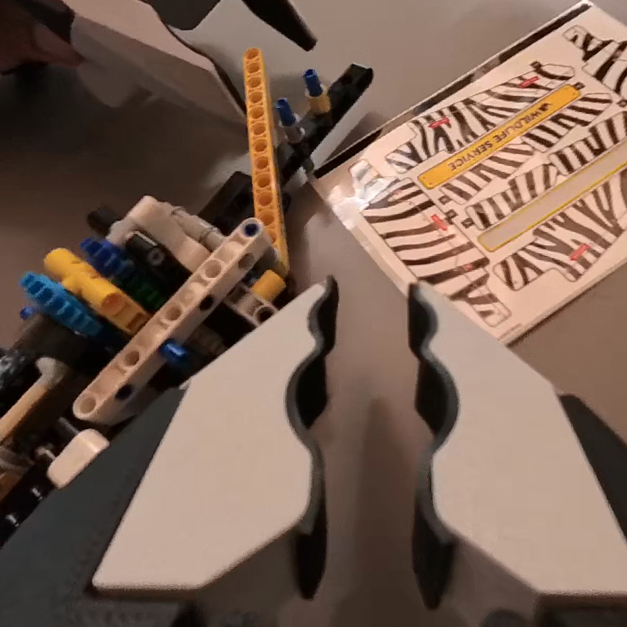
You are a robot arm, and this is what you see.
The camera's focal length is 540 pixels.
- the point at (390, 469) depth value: 15.7 centimeters
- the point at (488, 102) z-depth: 21.3 centimeters
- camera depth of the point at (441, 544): 6.8 centimeters
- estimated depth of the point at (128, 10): 19.2 centimeters
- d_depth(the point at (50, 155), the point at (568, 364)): 10.2 centimeters
